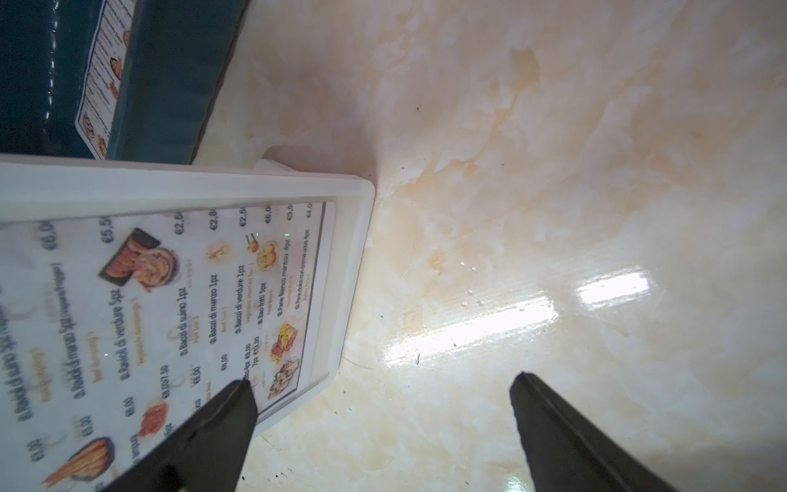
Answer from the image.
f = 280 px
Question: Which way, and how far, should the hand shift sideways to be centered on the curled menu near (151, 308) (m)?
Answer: 0.10 m to the left, more or less.

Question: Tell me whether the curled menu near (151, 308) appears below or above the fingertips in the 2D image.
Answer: In the 2D image, the curled menu near (151, 308) is above the fingertips.

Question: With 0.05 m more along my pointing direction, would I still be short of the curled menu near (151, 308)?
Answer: No

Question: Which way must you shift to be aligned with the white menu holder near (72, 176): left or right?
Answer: For the white menu holder near (72, 176), it's left.

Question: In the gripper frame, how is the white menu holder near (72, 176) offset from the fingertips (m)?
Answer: Move the gripper 0.09 m to the left, 0.07 m up and 0.02 m forward.

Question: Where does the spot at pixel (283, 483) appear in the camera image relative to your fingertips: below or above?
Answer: The spot at pixel (283, 483) appears below the fingertips in the camera image.

